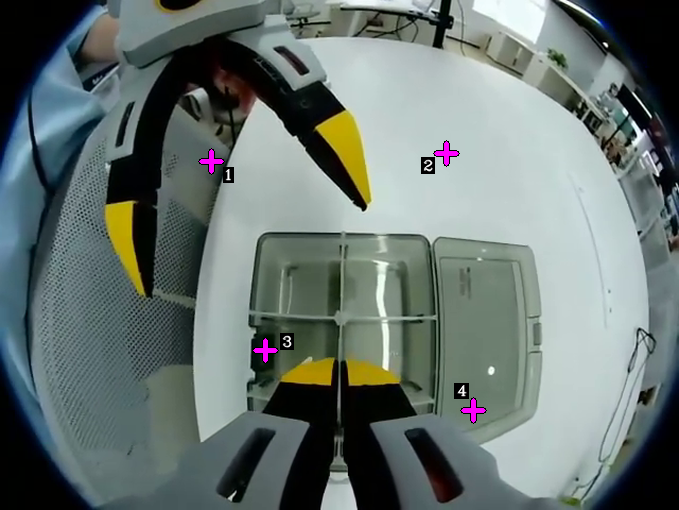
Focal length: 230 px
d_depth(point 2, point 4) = 10.4 cm
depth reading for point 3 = 13.4 cm
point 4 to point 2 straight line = 26.4 cm
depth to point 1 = 21.1 cm
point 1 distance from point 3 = 21.6 cm
